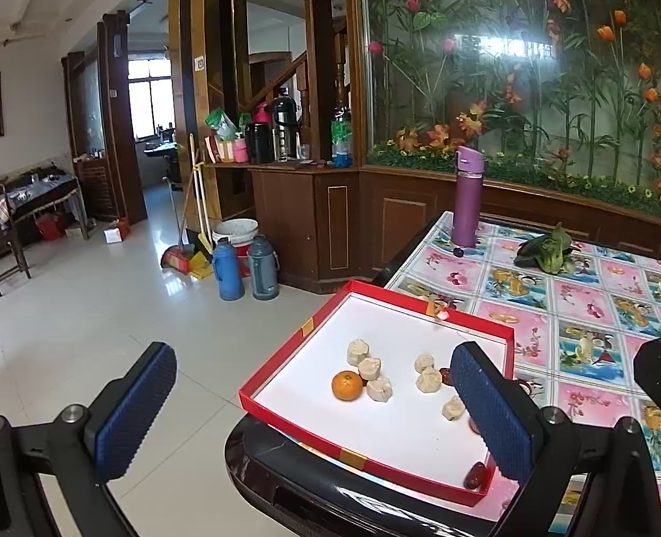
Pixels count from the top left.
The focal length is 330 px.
Camera distance of the red tray at <295, 342>?
=> 1.3 feet
The spot at <198, 24> is how far from the camera?
=> 5.0 feet
dist the spot at <113, 85> to the spot at <151, 36>?
=> 7.2 feet
